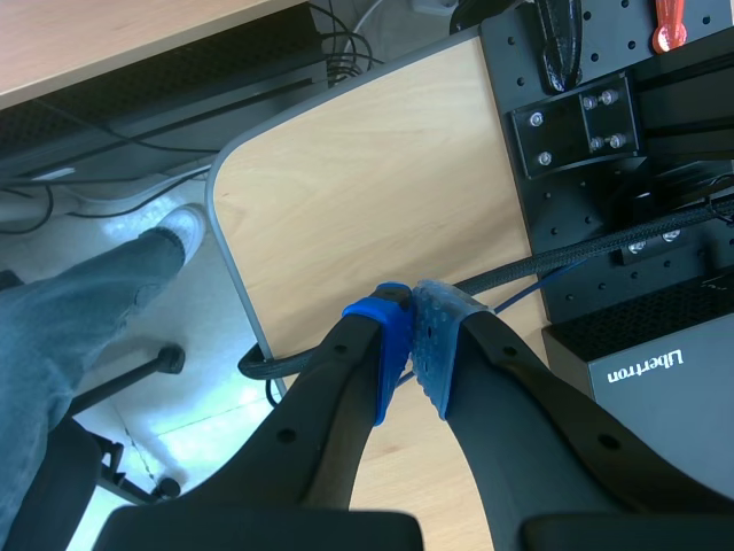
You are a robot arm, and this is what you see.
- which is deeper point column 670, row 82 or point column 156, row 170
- Point column 156, row 170
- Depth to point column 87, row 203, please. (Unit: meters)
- 1.048 m
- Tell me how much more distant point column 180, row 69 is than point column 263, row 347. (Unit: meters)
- 0.094 m
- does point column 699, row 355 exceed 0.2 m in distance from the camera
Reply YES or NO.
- YES
